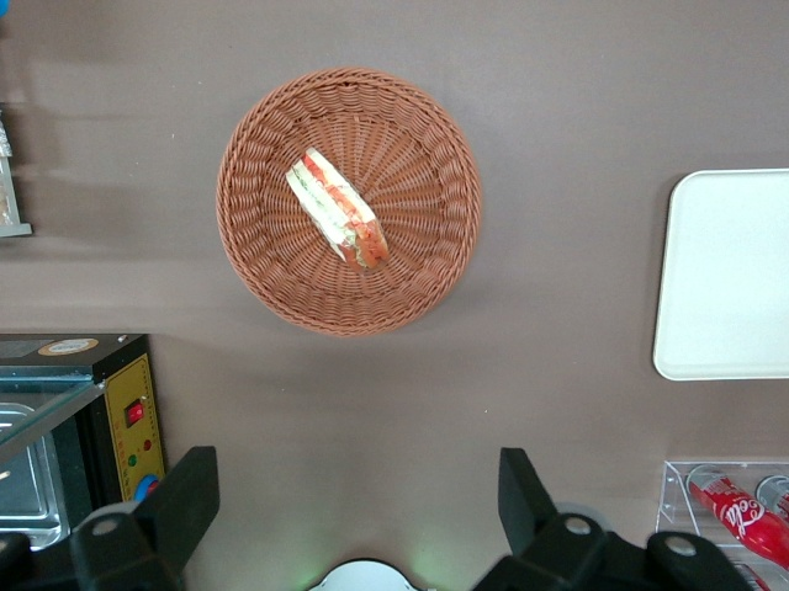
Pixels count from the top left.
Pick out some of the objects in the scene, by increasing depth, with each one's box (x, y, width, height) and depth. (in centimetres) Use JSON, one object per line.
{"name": "wrapped sandwich", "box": [286, 148, 102, 124], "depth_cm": 46.1}
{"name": "black yellow toaster oven", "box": [0, 334, 165, 215], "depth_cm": 50.5}
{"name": "red soda bottle", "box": [687, 465, 102, 104], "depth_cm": 54.7}
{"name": "brown wicker basket", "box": [217, 68, 264, 268], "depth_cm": 55.5}
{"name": "white tray", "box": [653, 169, 136, 211], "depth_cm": 60.3}
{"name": "clear plastic bin", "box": [656, 460, 133, 131], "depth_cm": 67.4}

